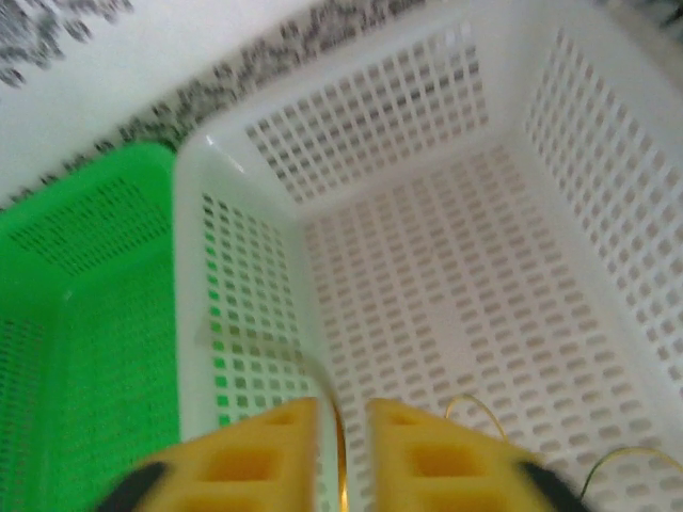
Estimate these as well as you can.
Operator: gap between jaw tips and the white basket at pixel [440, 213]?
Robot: 240 mm away.
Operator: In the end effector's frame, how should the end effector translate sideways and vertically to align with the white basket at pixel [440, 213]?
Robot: Aligning the claw with the white basket at pixel [440, 213] in the gripper frame takes 73 mm to the right and 32 mm down.
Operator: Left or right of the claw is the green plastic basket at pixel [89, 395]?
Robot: Left for the green plastic basket at pixel [89, 395].
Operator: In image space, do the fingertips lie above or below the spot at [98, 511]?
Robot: In the camera image, the fingertips are above the spot at [98, 511].
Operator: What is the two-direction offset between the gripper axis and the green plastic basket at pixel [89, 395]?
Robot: Shift 224 mm to the left and 196 mm down.
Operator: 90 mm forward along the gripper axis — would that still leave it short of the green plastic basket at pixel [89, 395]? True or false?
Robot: true
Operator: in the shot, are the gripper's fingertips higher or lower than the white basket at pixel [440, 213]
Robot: The gripper's fingertips are lower in the shot.
